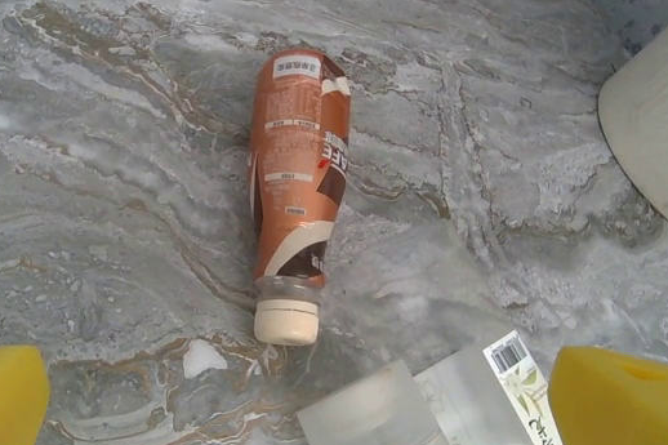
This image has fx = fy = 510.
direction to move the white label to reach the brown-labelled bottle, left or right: left
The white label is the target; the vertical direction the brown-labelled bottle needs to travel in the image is down.
